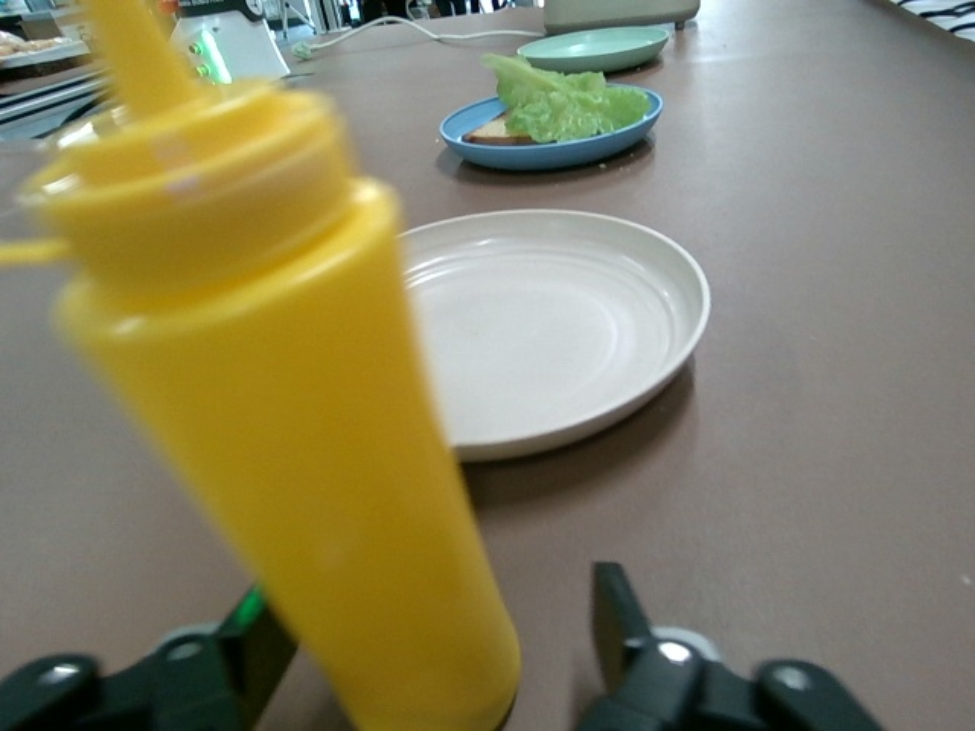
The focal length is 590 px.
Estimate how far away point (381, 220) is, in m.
0.075
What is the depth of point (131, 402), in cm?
7.9
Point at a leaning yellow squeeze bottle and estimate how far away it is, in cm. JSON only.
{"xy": [291, 428], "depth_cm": 7.6}
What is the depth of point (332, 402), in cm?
7.6
